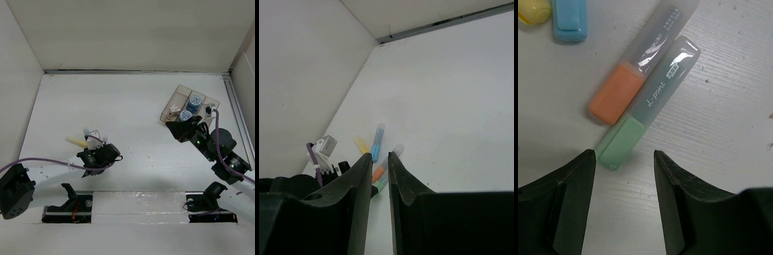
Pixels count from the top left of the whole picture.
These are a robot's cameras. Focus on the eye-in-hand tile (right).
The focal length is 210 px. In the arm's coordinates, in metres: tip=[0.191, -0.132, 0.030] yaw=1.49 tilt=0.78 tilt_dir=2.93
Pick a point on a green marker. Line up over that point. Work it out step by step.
Green marker: pixel (644, 114)
Going straight down, the gripper lands at: (622, 149)
Error right in the image ~ 0.017 m
Error up in the image ~ 0.026 m
Image right, in the arm's axes = (cos(yaw), sin(yaw)) = (cos(1.49), sin(1.49)) = (0.081, 0.997)
Image up, in the arm's axes = (-sin(yaw), cos(yaw)) = (-0.997, 0.081)
Move = error right * image right + error up * image up = 0.017 * (0.081, 0.997) + 0.026 * (-0.997, 0.081) = (-0.025, 0.019) m
Target = tip + move = (0.191, -0.132) + (-0.025, 0.019) = (0.166, -0.113) m
Length of the move = sqrt((-0.025)**2 + 0.019**2) = 0.031 m
Already lined up (within 0.02 m)? 0.031 >= 0.02, so no
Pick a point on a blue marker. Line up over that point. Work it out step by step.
Blue marker: pixel (569, 21)
Going straight down, the gripper lands at: (622, 149)
Error right in the image ~ -0.035 m
Error up in the image ~ 0.090 m
Image right, in the arm's axes = (cos(yaw), sin(yaw)) = (cos(1.49), sin(1.49)) = (0.081, 0.997)
Image up, in the arm's axes = (-sin(yaw), cos(yaw)) = (-0.997, 0.081)
Move = error right * image right + error up * image up = -0.035 * (0.081, 0.997) + 0.090 * (-0.997, 0.081) = (-0.093, -0.028) m
Target = tip + move = (0.191, -0.132) + (-0.093, -0.028) = (0.098, -0.160) m
Length of the move = sqrt((-0.093)**2 + (-0.028)**2) = 0.097 m
Already lined up (within 0.02 m)? 0.097 >= 0.02, so no
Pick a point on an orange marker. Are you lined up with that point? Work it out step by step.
Orange marker: pixel (641, 58)
Going straight down, the gripper lands at: (622, 149)
Error right in the image ~ 0.015 m
Error up in the image ~ 0.067 m
Image right, in the arm's axes = (cos(yaw), sin(yaw)) = (cos(1.49), sin(1.49)) = (0.081, 0.997)
Image up, in the arm's axes = (-sin(yaw), cos(yaw)) = (-0.997, 0.081)
Move = error right * image right + error up * image up = 0.015 * (0.081, 0.997) + 0.067 * (-0.997, 0.081) = (-0.066, 0.020) m
Target = tip + move = (0.191, -0.132) + (-0.066, 0.020) = (0.125, -0.112) m
Length of the move = sqrt((-0.066)**2 + 0.020**2) = 0.069 m
Lined up (within 0.02 m)? 0.069 >= 0.02, so no
